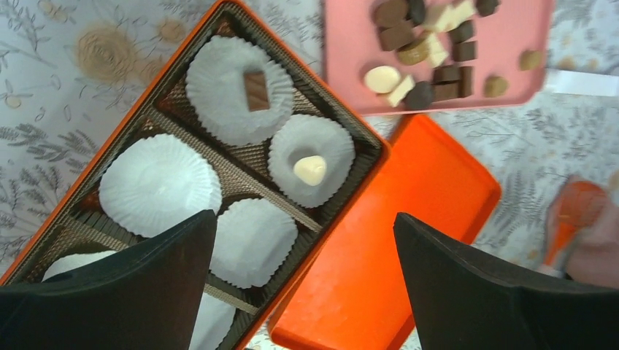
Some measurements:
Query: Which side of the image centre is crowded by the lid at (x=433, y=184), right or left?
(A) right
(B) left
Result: A
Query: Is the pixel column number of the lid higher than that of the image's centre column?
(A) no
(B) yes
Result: B
